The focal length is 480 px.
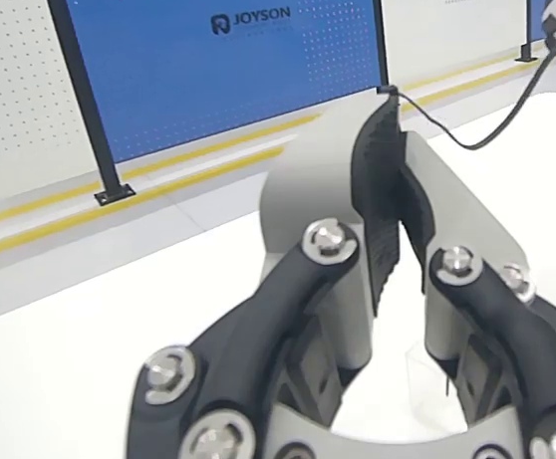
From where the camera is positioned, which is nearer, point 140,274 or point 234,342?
point 234,342

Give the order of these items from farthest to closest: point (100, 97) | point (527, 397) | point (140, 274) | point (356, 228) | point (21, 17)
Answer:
point (100, 97)
point (21, 17)
point (140, 274)
point (356, 228)
point (527, 397)

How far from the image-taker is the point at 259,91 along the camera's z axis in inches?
90.88

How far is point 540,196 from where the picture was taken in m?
0.44

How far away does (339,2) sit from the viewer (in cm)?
228.5

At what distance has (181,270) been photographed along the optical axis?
18.32 inches

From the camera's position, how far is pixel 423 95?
2.68 meters

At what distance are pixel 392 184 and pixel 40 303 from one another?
0.42 meters

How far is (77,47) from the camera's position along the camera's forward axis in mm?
1892

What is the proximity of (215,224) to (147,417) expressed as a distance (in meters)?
1.75

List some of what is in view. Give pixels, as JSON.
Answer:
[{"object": "zip tie", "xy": [501, 126]}]

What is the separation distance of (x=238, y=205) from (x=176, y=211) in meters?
0.24

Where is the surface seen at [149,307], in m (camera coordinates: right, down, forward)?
(-0.100, 0.060, 0.428)

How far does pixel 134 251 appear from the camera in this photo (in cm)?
177.1

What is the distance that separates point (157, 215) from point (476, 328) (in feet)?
6.45

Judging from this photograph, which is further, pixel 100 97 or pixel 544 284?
pixel 100 97

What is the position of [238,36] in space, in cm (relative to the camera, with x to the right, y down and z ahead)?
(-19.5, -87.4, 214.7)

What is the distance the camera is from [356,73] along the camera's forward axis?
2.50 metres
